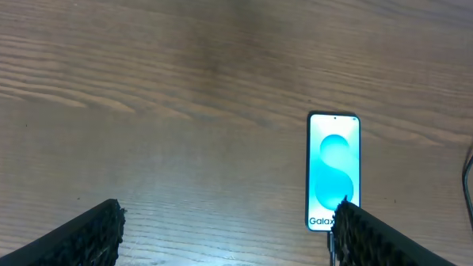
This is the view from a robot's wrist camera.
Along the gripper's pointing direction, would the phone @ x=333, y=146 lie beyond a 400 millimetres advance?
(A) Yes
(B) No
(B)

Relative to the gripper, is the phone on the left?
(A) Yes
(B) No
(B)

